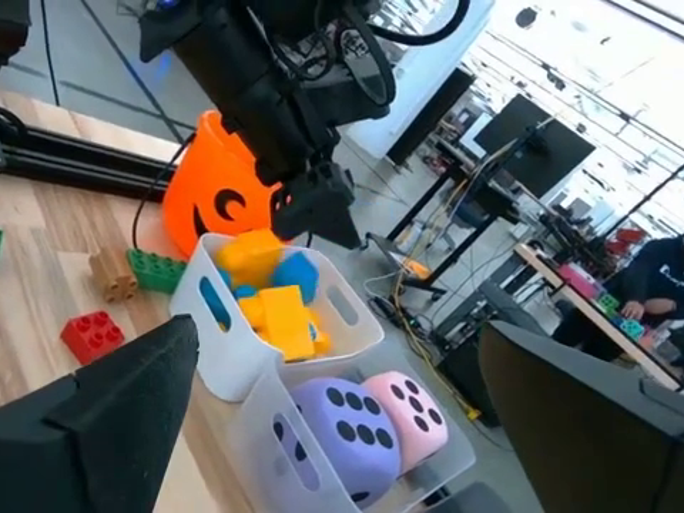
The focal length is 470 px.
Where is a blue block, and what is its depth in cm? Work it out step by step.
Pixel: (294, 272)
Opposite edges: (279, 265), (316, 286)
Size in pixels = √((316 - 279)² + (286 - 265)²) = 43 px
Real size ≈ 4.4 cm
Depth = focal length · real size / size in pixels = 470 · 4.4 / 43 = 48.1 cm
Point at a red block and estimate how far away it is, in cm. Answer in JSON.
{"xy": [91, 335], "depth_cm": 34.4}
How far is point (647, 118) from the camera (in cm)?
399.4
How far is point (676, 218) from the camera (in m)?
3.79
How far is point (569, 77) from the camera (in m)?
4.37
